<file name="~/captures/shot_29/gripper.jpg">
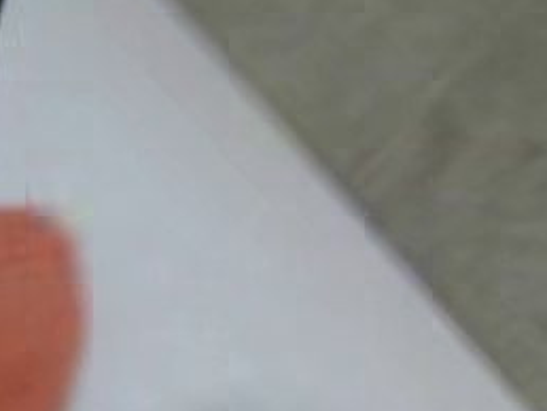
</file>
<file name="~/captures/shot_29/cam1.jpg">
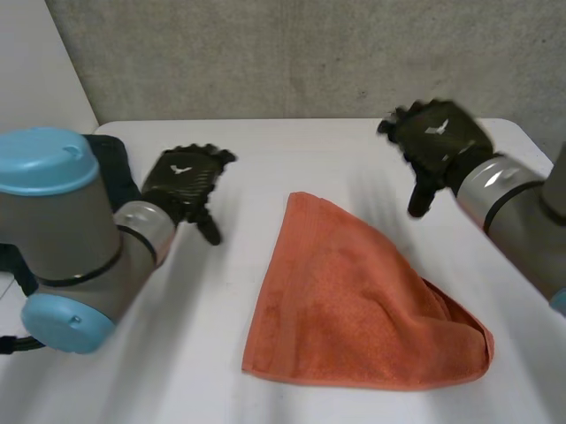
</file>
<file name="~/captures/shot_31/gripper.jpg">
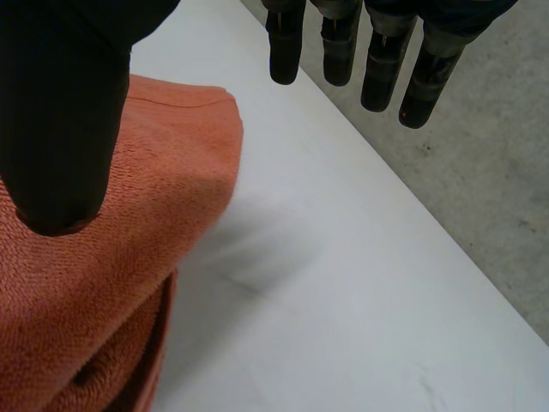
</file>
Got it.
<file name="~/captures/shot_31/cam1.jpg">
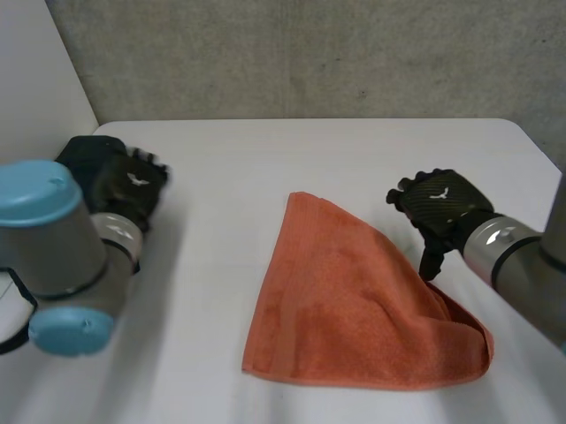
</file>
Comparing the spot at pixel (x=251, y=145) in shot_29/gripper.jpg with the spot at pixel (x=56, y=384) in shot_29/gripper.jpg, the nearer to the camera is the spot at pixel (x=56, y=384) in shot_29/gripper.jpg.
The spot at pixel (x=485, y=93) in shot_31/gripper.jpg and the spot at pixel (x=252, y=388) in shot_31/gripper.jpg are 59.0 centimetres apart.
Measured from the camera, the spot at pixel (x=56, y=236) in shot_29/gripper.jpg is 42.5 centimetres away.
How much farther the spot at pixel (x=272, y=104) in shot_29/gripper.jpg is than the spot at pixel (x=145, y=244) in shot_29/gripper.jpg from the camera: 27.6 centimetres.
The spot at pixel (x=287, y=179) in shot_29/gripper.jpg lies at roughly 70.7 centimetres from the camera.
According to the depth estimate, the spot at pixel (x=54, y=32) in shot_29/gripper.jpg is 63.9 centimetres from the camera.
